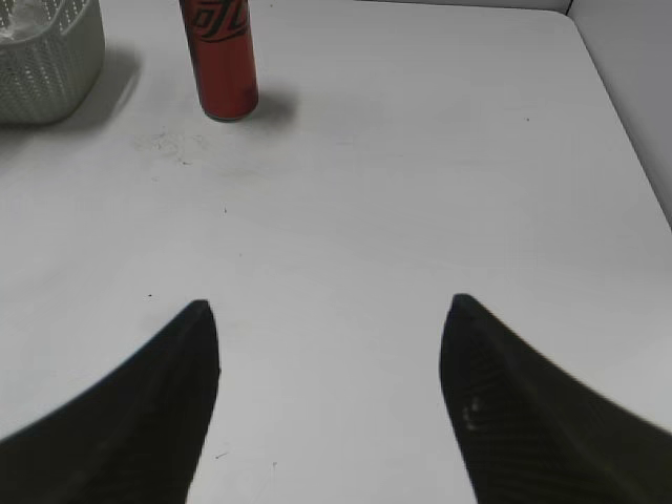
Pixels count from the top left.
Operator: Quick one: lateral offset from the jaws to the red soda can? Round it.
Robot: 8 cm to the left
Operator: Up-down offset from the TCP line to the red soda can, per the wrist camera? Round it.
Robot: 5 cm up
